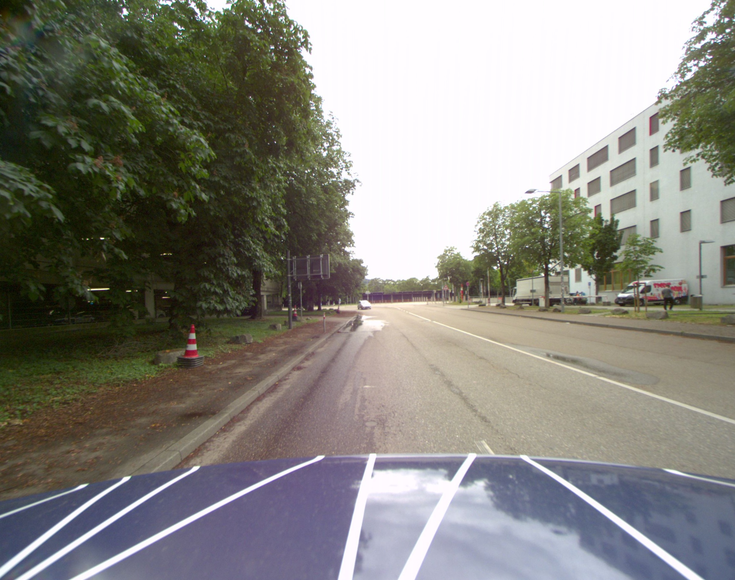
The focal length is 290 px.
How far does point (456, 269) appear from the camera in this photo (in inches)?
1831

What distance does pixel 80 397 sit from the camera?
4778mm

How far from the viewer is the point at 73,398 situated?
4.75 metres

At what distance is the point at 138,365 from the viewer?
712cm

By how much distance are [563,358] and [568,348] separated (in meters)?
1.57

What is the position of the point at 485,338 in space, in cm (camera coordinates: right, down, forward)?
(470, 194, 1149)

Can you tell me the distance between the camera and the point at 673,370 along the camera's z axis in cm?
590

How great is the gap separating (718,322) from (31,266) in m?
19.7

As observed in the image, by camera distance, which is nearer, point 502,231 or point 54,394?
point 54,394

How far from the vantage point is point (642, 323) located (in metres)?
12.9

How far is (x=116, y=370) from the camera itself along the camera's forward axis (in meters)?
6.53

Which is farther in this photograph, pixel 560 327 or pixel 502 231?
pixel 502 231

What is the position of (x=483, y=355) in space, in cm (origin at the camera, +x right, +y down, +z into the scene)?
(331, 189, 824)

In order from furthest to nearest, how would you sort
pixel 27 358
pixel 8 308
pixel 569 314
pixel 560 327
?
pixel 569 314 → pixel 560 327 → pixel 27 358 → pixel 8 308

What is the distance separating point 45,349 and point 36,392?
500 cm

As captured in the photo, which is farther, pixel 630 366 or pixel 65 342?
pixel 65 342

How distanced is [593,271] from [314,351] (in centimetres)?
3822

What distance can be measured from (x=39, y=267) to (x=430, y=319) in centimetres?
2090

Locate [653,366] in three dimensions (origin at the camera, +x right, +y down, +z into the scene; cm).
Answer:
(638, 171, 634)

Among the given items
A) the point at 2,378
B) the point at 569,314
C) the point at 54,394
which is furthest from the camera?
the point at 569,314

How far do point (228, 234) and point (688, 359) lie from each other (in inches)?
505

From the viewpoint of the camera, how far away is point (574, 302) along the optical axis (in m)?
34.4

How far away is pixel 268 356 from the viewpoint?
8.77 metres
